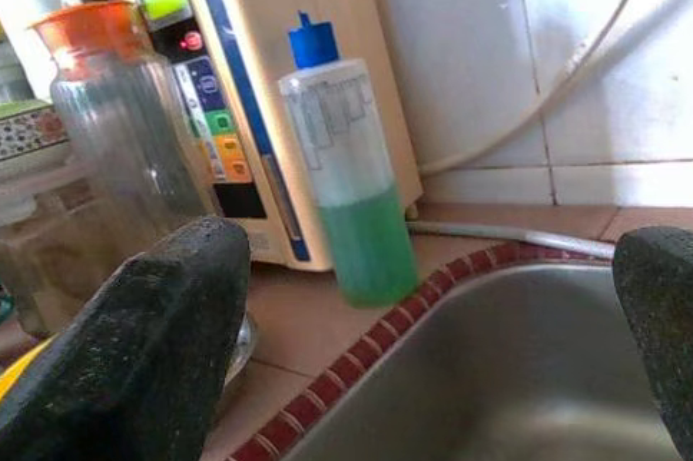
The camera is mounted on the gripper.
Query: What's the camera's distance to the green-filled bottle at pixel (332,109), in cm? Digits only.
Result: 36.1
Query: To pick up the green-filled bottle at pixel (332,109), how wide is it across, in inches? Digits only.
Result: 2.1
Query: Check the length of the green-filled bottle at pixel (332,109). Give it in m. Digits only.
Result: 0.202
